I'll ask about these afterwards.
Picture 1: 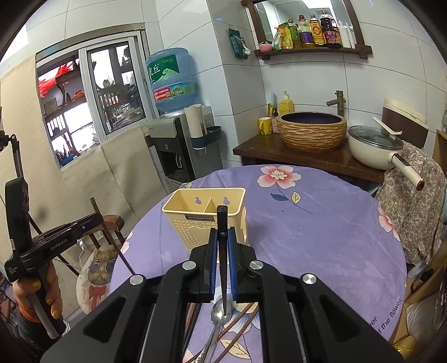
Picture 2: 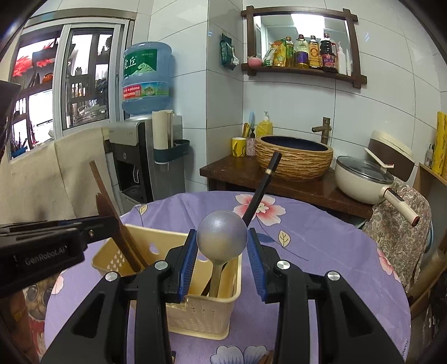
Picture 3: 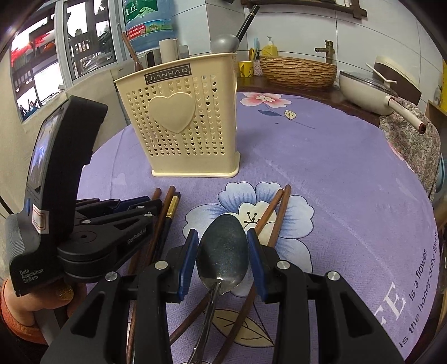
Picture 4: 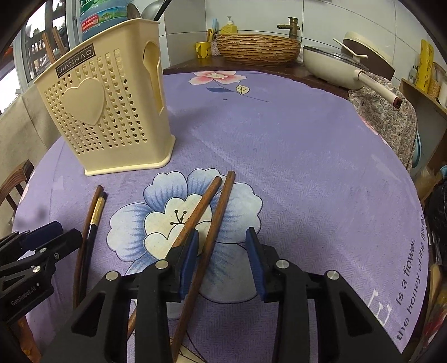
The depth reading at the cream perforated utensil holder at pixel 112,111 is 122 mm.
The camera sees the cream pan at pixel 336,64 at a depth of 362 mm.
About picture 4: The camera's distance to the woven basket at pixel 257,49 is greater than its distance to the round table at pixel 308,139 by 273 mm.
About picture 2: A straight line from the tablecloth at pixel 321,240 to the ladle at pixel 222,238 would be 352 mm long.
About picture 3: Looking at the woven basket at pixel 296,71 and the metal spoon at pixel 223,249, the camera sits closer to the metal spoon.
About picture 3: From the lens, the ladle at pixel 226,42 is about 147 mm away.
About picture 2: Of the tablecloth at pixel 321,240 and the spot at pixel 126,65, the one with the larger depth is the spot at pixel 126,65.
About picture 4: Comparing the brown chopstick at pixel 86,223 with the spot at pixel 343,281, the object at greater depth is the brown chopstick at pixel 86,223.
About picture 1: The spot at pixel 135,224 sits 1101 mm from the camera.
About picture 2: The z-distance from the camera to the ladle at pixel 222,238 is 109 mm.
